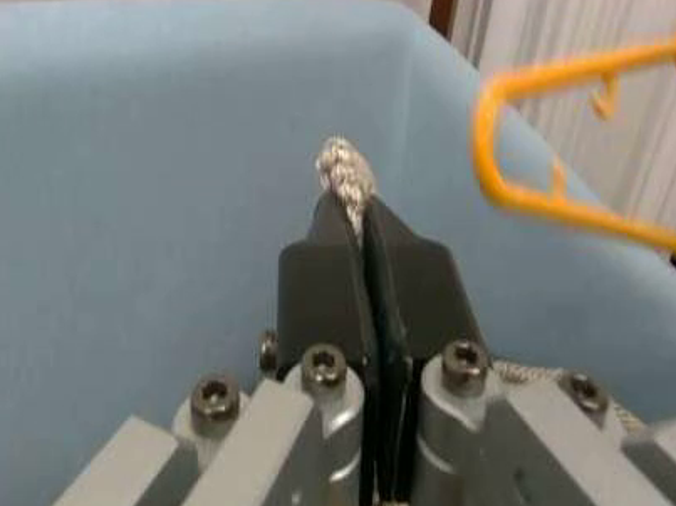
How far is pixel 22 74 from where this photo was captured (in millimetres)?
441

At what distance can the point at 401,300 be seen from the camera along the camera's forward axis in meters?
0.111

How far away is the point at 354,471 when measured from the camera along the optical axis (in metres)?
0.094

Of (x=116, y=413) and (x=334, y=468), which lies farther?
(x=116, y=413)

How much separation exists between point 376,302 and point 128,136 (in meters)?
0.463

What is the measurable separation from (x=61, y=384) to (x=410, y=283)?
1.597 ft

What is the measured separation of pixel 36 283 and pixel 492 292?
61.3cm

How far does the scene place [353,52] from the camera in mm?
760

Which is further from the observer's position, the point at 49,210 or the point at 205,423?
the point at 49,210

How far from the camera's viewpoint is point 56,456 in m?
0.513

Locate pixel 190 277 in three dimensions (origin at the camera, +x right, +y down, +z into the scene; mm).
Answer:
(-166, 20, 605)

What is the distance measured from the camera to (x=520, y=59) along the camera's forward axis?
4.077 ft

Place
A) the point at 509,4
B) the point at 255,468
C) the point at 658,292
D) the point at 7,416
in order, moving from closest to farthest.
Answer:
1. the point at 255,468
2. the point at 7,416
3. the point at 658,292
4. the point at 509,4

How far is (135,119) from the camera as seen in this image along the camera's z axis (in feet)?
1.709

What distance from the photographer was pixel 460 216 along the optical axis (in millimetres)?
837

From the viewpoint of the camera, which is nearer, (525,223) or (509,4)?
(525,223)

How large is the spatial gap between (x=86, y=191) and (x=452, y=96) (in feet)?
1.740

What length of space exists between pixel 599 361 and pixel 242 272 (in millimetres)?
480

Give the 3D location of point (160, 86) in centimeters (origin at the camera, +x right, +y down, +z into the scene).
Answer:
(-18.0, -12.6, 53.8)

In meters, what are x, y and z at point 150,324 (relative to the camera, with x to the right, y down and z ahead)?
(-0.202, 0.057, 0.574)

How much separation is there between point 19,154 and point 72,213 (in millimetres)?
62

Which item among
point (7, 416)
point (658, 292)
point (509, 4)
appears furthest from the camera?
point (509, 4)

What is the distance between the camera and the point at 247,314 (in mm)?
690
